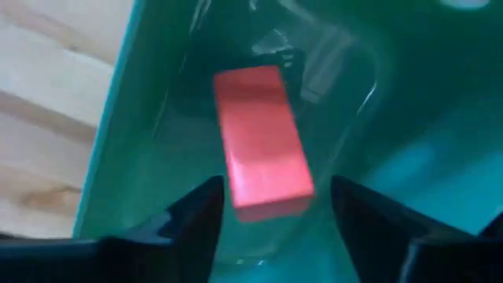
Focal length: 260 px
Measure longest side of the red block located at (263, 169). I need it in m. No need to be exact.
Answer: 0.07
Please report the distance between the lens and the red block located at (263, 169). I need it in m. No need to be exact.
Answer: 0.10
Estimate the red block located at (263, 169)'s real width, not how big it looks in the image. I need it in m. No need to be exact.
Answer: 0.03
